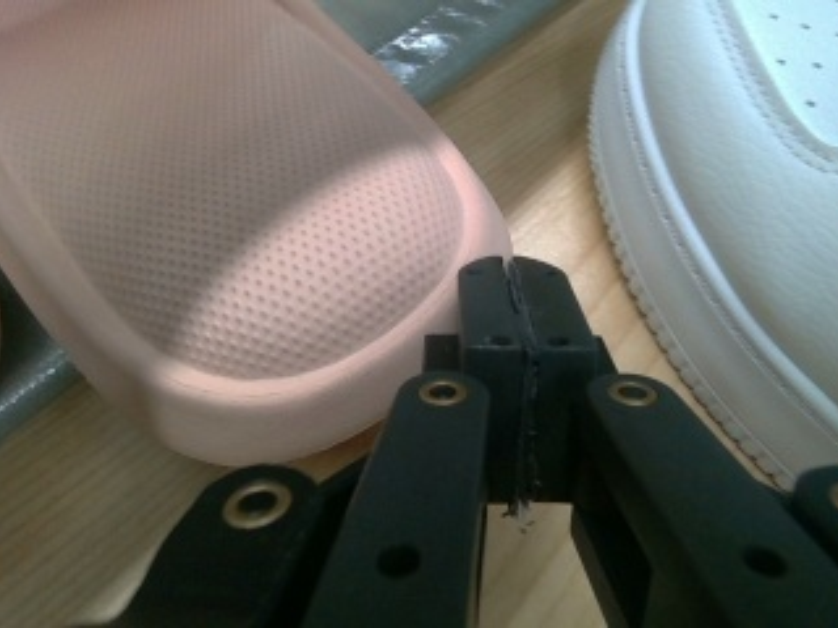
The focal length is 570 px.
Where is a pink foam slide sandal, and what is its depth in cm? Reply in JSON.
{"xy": [226, 210], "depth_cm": 9.7}
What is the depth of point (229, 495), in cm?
6.1
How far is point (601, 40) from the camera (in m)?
0.20
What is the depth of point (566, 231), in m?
0.16
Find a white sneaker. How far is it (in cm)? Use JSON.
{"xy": [810, 124], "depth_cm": 11.1}
